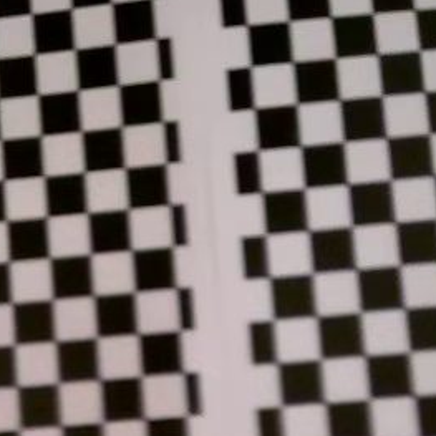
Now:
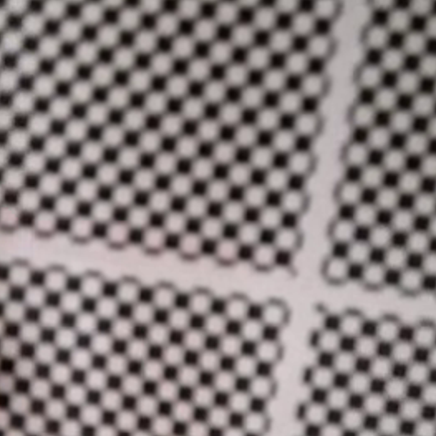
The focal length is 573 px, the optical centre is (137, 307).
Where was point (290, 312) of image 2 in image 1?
out of view
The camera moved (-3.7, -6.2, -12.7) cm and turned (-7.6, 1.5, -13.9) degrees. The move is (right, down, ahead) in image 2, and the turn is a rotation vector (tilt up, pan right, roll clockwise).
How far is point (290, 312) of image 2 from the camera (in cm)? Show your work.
In image 1: out of view, so can't triangulate
Depth by eye ≈ 20.6 cm
